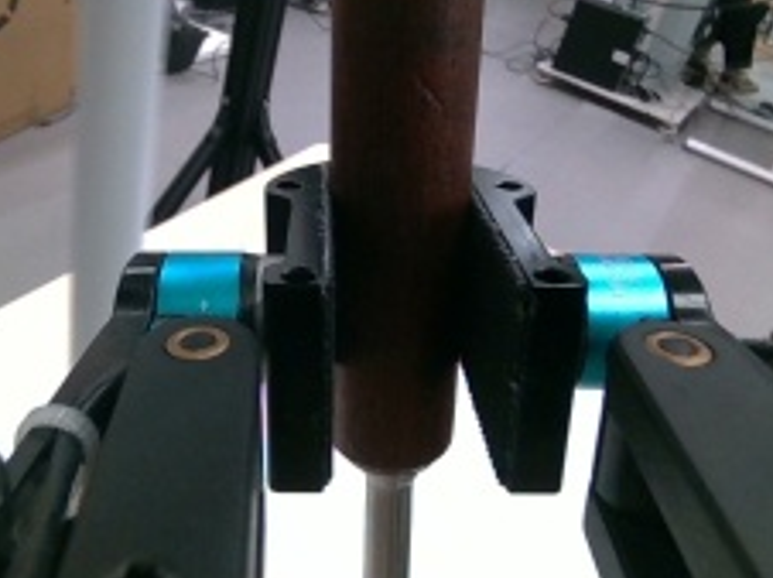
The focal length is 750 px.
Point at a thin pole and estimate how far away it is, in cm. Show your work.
Position in the image: (124, 42)
Edge pixels: (80, 66), (162, 72)
Apparent span = √((162 − 80)² + (72 − 66)²) = 82 px
Real span ≈ 1.8 cm
Depth = focal length × real span / apparent span = 750 × 1.8 / 82 = 16.5 cm
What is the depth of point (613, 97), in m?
3.17
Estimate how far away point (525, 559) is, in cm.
47.9
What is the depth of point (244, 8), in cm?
154.1
